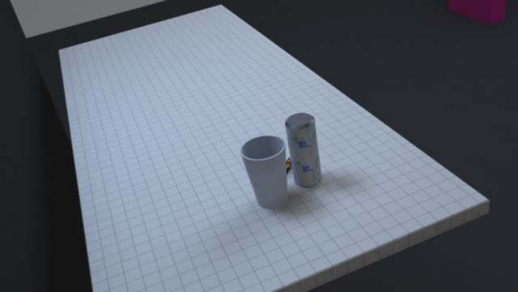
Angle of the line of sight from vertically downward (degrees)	59
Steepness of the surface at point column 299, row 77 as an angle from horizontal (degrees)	0
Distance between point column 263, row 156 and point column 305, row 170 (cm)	8
